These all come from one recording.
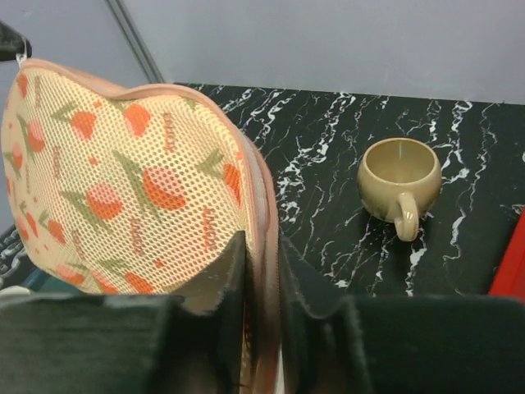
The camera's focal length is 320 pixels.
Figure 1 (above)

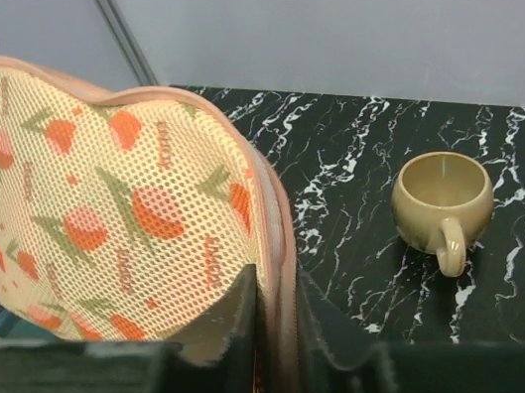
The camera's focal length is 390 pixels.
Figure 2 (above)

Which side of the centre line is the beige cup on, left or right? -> right
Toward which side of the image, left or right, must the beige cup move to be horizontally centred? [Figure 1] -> left
